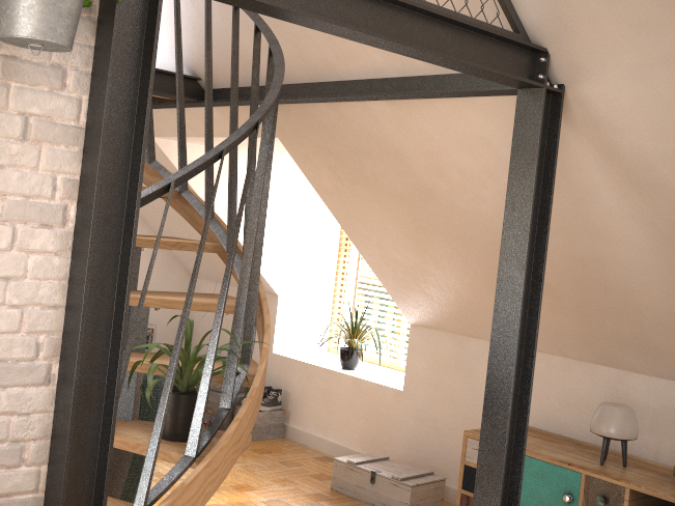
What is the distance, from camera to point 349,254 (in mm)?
7702

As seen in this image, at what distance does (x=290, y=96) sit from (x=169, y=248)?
1.24 meters

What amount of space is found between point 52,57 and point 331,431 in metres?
4.98

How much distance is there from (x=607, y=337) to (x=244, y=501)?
7.64 feet

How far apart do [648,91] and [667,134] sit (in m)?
0.22

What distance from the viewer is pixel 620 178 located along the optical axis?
13.1 ft

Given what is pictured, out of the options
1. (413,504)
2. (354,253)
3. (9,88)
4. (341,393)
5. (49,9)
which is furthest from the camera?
(354,253)

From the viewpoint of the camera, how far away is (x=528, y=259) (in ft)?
12.4

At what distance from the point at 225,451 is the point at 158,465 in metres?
3.15

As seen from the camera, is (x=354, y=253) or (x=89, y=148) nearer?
(x=89, y=148)

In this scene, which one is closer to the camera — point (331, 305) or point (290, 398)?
point (290, 398)

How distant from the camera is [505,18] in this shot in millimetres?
3647

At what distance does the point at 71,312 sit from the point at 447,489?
4.15m

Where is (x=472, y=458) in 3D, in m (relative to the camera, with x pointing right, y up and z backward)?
(0.75, -1.15, -5.22)

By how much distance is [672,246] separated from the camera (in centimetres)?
415

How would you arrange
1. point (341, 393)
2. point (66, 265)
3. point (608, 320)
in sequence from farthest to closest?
point (341, 393) > point (608, 320) > point (66, 265)

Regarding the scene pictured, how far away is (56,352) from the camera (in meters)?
2.46

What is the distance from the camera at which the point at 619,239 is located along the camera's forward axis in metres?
4.33

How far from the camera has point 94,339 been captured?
2.49m

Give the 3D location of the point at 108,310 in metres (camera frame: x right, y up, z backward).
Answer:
(-0.63, -0.16, -2.51)

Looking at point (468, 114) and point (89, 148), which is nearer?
point (89, 148)

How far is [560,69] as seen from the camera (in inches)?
146

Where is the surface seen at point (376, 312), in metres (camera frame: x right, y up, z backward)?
(0.32, -0.48, -7.45)
